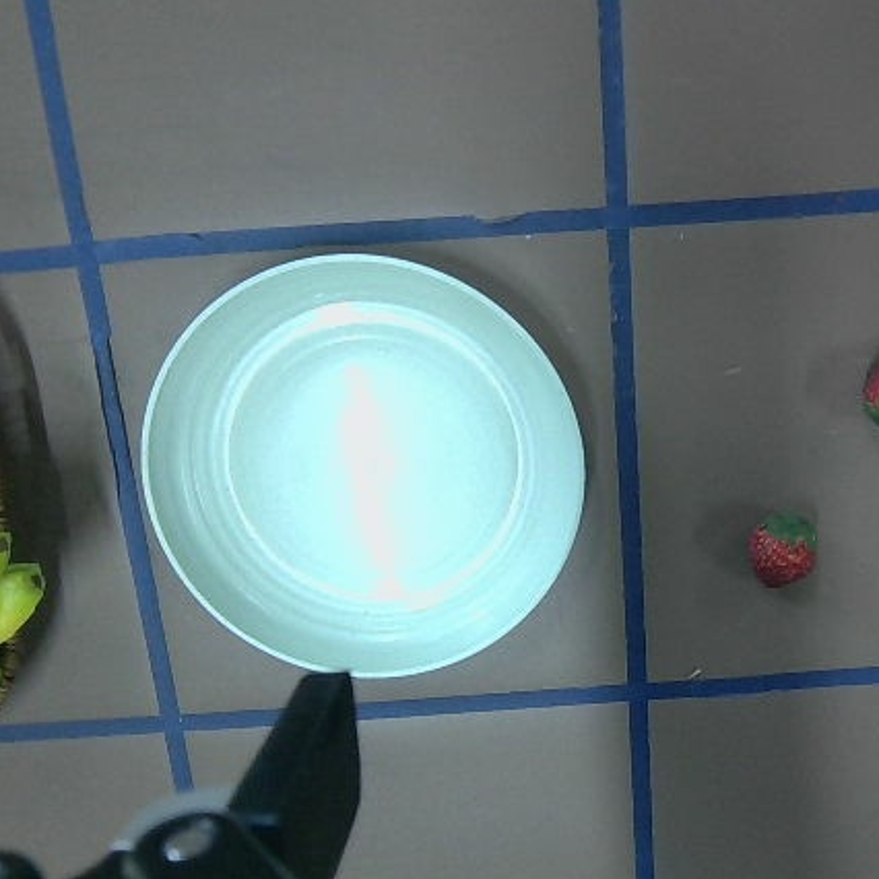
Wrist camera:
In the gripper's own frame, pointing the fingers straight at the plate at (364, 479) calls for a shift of 4.6in left and 1.3in down.
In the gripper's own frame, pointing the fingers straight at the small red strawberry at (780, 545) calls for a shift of 3.1in right and 2.5in down.
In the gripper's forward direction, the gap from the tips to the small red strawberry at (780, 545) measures 11.2in.
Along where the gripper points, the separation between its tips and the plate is 11.5in.
